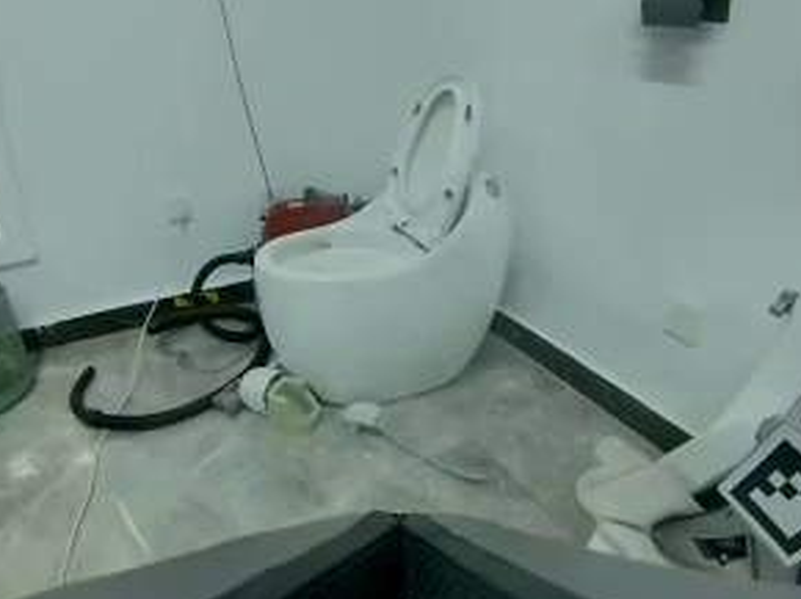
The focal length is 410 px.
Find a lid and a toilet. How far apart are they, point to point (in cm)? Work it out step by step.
Lid: pixel (418, 183), depth ≈ 113.3 cm
Toilet: pixel (377, 305), depth ≈ 93.5 cm
Offset across the image ≈ 35.4 cm
Depth offset = 113.3 - 93.5 = 19.8 cm
Straight-line distance = √(offset across the image² + depth offset²) = √(35.4² + 19.8²) = 40.6 cm
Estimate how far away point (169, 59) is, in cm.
118.4
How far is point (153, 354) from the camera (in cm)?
131.8
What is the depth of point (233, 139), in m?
1.402
